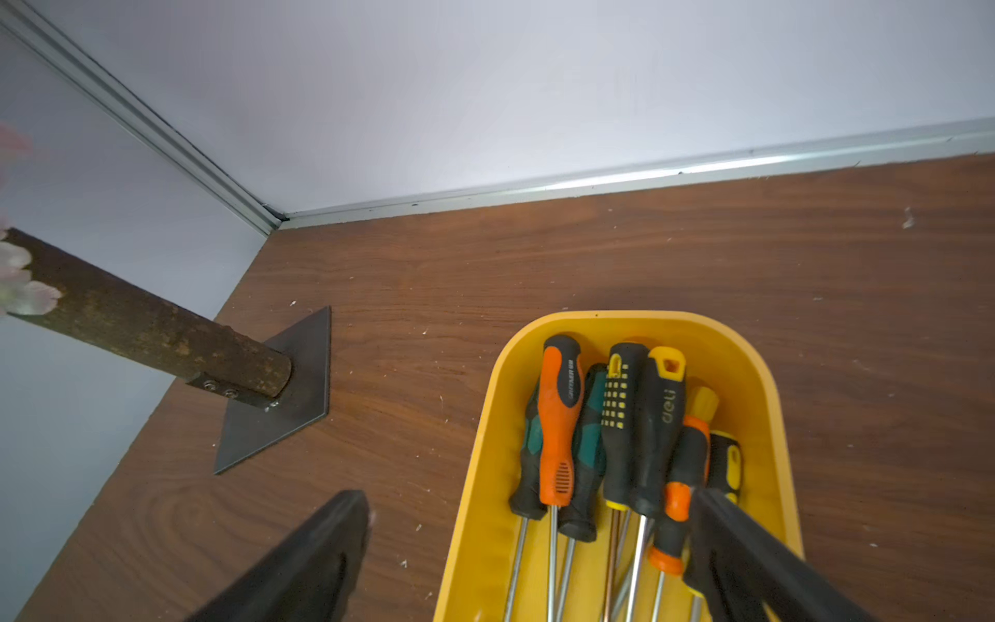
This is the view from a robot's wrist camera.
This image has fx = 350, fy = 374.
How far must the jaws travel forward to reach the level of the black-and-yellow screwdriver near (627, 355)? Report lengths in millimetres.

126 millimetres ahead.

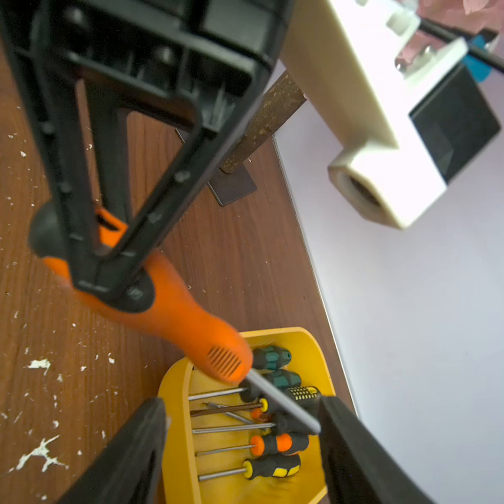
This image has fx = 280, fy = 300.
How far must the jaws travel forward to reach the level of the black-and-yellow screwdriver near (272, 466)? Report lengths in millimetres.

128 millimetres ahead.

